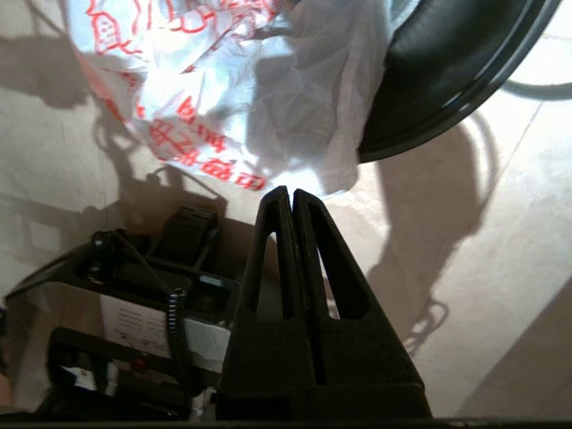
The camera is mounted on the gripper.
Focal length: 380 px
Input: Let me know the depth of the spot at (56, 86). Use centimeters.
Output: The spot at (56, 86) sits about 58.4 cm away.
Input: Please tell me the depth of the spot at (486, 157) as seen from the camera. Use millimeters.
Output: The camera is 542 mm from the spot at (486, 157).
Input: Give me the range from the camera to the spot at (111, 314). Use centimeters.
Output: Close to 46.7 cm.
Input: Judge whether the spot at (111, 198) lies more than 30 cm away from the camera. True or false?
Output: True
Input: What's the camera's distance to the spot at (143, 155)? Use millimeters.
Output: About 634 mm.
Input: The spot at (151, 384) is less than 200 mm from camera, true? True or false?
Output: False
